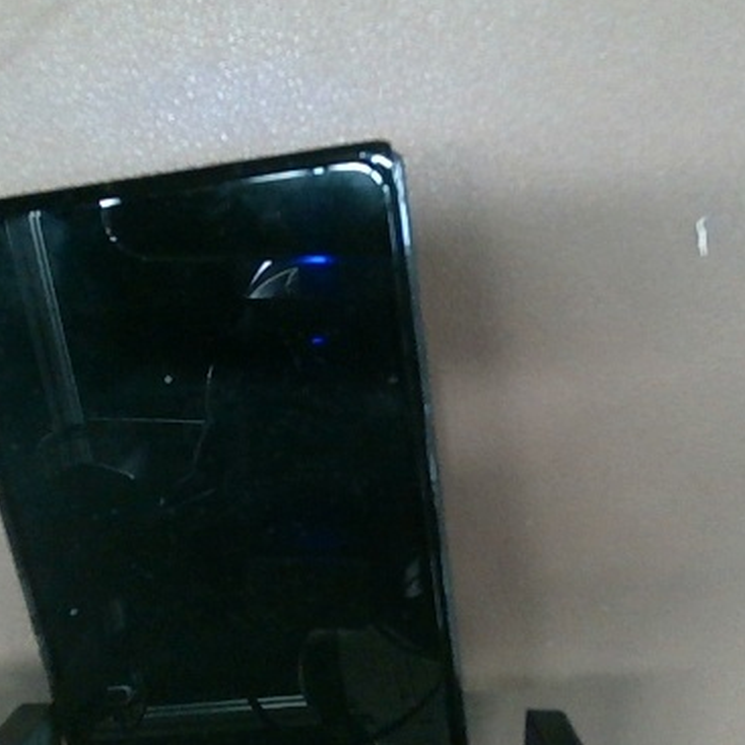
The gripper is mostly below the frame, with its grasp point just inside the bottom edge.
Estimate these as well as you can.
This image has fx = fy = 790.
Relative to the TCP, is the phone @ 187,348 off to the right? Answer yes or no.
no

